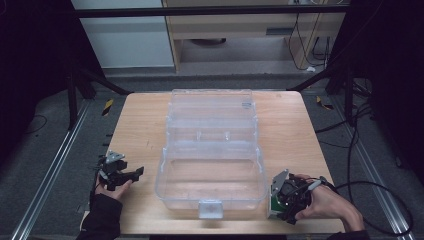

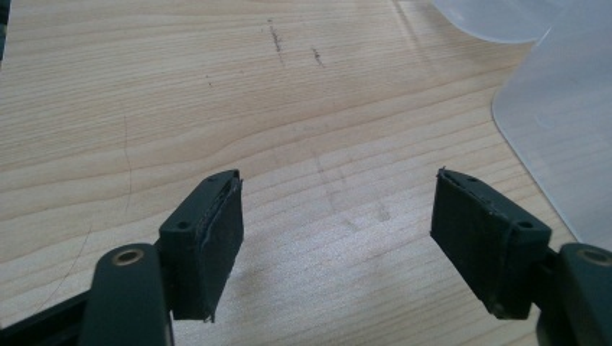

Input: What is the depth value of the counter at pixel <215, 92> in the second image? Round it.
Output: around 6 inches
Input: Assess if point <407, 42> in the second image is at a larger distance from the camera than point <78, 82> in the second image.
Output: yes
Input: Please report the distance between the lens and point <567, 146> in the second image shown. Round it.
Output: around 5 inches
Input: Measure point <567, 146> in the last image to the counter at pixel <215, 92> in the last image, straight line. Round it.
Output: around 7 inches
